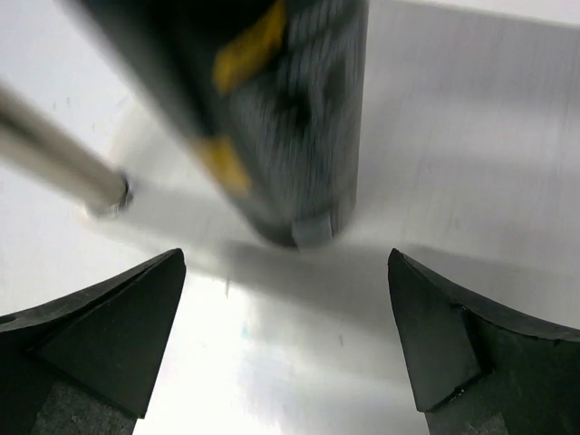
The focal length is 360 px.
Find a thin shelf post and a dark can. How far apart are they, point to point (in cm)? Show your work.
Thin shelf post: at (54, 163), depth: about 14.6 cm
Dark can: at (282, 119), depth: about 7.9 cm
Gap across the image: about 9.7 cm
Depth gap = 14.6 - 7.9 = 6.7 cm
Distance = sqrt(gap across the image^2 + depth gap^2) = sqrt(9.7^2 + 6.7^2) = 11.8 cm
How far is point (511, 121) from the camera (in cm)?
18.0
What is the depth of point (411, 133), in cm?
18.4
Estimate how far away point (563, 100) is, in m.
0.180
